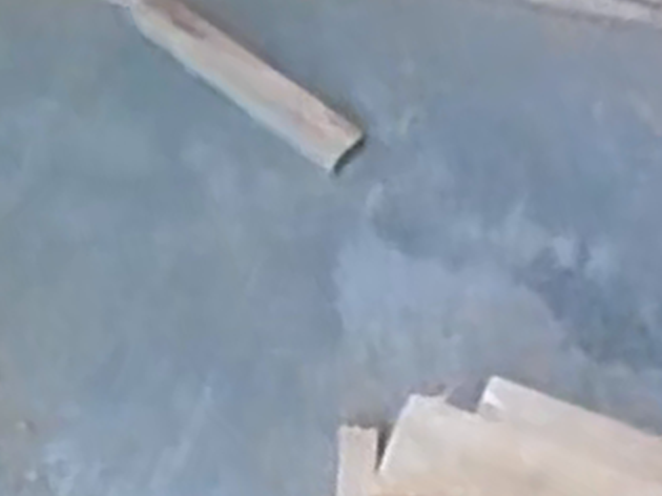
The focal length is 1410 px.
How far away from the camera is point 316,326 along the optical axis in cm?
89.5

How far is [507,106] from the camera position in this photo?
982 millimetres

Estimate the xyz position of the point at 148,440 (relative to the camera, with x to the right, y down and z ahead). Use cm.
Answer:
(-11.2, 11.8, 85.3)

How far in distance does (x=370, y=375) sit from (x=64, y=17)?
1.120ft

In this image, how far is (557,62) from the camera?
3.281 ft

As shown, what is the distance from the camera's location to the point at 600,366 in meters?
0.90

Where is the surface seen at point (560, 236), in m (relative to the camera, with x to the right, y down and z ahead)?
(0.147, -0.007, 0.940)

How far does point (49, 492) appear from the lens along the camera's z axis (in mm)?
831

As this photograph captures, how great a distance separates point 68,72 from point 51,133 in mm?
49

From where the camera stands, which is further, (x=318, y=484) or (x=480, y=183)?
(x=480, y=183)

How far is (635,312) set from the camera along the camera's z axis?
92.1cm

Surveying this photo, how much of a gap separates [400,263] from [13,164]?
266mm

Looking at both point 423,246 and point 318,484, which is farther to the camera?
point 423,246

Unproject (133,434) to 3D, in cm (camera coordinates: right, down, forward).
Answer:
(-12.1, 11.4, 85.5)

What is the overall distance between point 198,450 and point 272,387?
61 millimetres

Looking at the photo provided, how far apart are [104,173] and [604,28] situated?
0.36 metres

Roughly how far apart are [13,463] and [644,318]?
1.333ft

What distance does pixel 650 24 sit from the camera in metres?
1.02

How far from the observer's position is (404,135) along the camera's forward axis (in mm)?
962

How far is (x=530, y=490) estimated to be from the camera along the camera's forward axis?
680 millimetres
